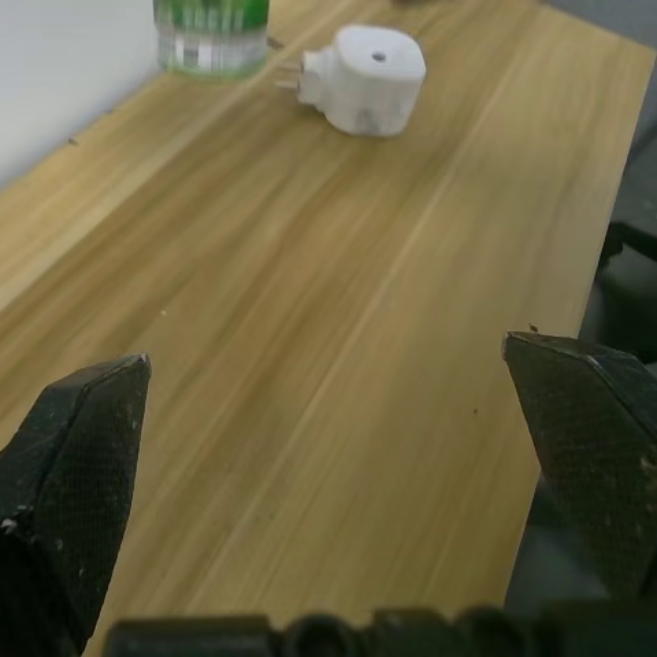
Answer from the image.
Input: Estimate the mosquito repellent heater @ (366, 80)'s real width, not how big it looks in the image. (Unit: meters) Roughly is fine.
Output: roughly 0.08 m
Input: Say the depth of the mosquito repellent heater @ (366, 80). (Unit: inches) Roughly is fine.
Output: roughly 13 in
